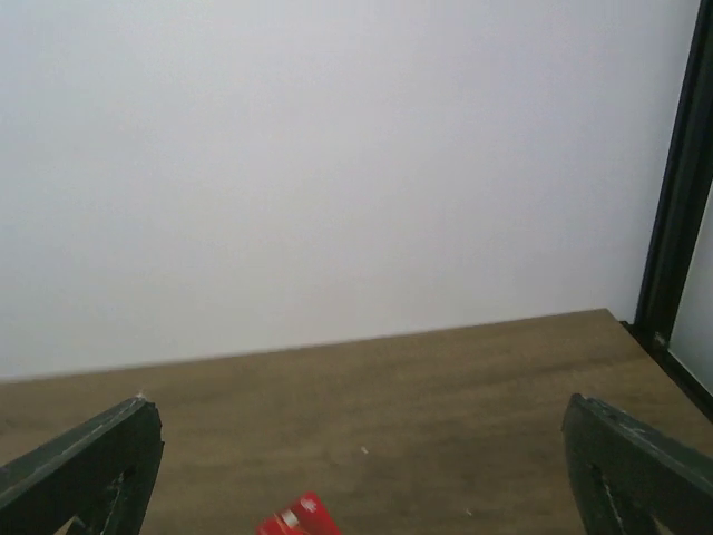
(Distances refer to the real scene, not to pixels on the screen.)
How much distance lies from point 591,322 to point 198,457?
1.487 ft

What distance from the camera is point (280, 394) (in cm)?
48.2

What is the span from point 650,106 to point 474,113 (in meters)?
0.171

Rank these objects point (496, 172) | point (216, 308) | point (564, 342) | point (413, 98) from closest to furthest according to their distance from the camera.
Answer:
point (413, 98) → point (496, 172) → point (564, 342) → point (216, 308)

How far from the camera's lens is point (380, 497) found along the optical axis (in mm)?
356

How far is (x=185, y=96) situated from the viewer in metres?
0.410

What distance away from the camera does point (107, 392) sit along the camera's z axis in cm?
52.6

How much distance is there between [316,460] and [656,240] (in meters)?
0.430

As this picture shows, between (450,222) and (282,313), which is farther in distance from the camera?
(282,313)

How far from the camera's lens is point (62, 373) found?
572mm

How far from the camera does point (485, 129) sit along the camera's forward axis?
428 millimetres

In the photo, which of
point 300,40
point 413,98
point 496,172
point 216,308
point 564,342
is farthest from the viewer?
point 216,308

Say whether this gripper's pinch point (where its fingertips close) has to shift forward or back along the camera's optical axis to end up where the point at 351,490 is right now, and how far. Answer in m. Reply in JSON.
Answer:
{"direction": "forward", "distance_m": 0.271}

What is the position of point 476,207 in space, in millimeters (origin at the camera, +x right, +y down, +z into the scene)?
(131, -64, 468)

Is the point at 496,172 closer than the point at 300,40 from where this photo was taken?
No

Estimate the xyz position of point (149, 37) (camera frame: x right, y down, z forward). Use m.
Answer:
(-0.183, -0.206, 0.385)

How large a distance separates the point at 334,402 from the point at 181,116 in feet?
1.073

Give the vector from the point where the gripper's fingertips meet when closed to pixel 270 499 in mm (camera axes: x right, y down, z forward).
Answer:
(-73, 164, 274)

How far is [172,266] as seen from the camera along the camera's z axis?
1.639ft

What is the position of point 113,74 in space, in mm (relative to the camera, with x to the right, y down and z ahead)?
(-224, -180, 400)

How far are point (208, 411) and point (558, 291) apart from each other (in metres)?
0.427

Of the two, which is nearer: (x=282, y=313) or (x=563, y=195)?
(x=563, y=195)

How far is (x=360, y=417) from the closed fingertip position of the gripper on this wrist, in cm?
35.9

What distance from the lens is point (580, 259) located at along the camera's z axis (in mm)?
499

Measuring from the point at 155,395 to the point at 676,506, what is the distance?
0.540 m

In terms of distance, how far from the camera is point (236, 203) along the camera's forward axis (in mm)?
463

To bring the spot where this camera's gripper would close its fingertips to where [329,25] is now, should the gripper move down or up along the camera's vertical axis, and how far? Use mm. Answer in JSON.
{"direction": "up", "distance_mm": 249}
